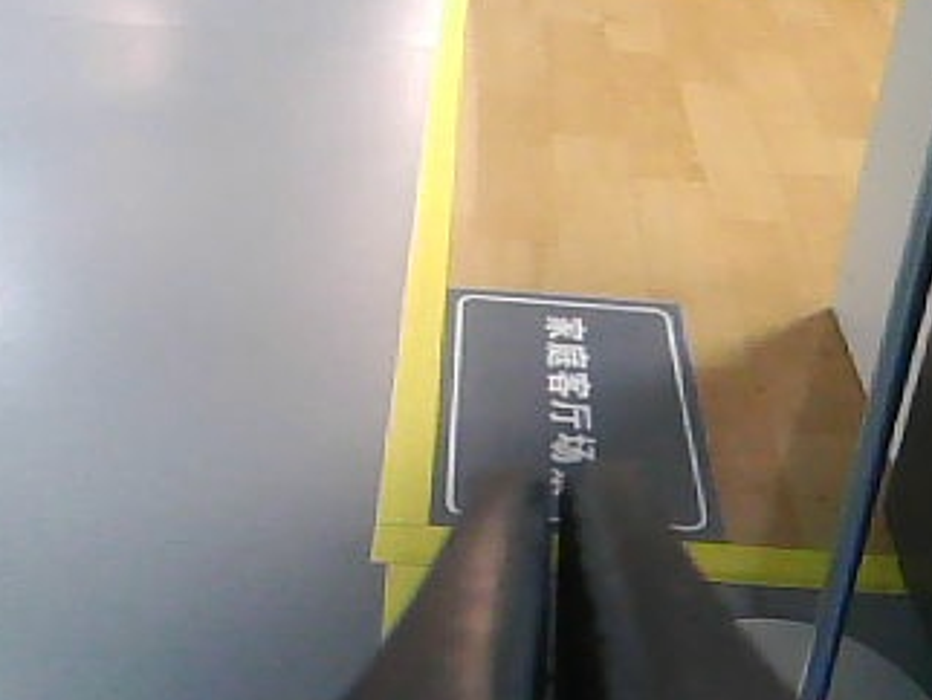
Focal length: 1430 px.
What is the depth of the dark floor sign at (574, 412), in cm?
166.4
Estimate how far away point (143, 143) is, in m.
2.143
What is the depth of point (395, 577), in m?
1.403
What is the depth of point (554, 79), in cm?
246.8
